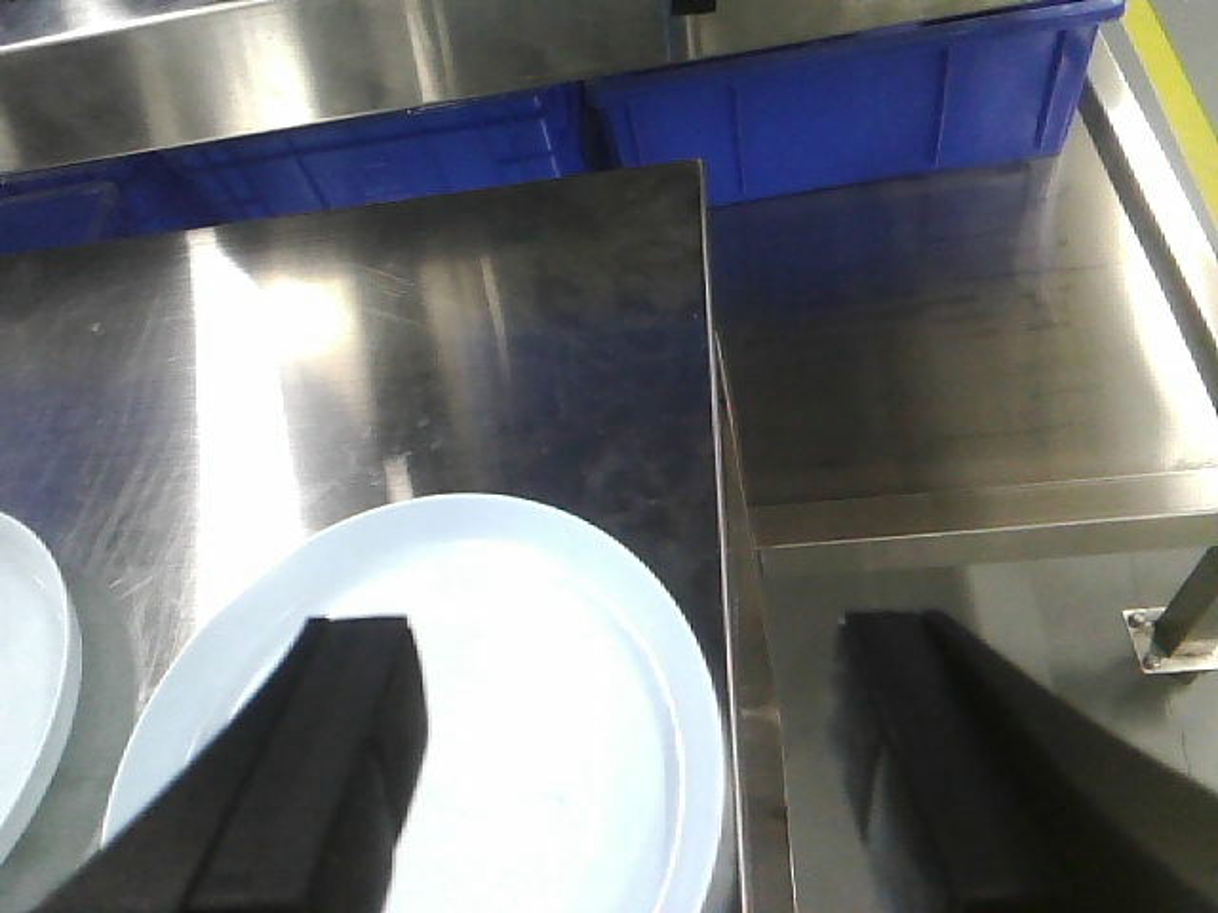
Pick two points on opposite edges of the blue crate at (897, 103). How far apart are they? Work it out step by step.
Real size: about 45.1 cm
Opposite edges: (612, 148), (1083, 74)
Apparent size = sqrt((1083 - 612)^2 + (148 - 74)^2) = 477 px
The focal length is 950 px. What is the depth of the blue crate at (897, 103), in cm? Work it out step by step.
Depth = focal length * real size / apparent size = 950 * 45.1 / 477 = 89.8 cm
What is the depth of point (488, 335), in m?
0.397
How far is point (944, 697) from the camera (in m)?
0.095
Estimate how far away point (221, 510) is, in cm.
36.8
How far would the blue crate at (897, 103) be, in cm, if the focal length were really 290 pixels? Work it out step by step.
Depth = focal length * real size / apparent size = 290 * 45.1 / 477 = 27.4 cm
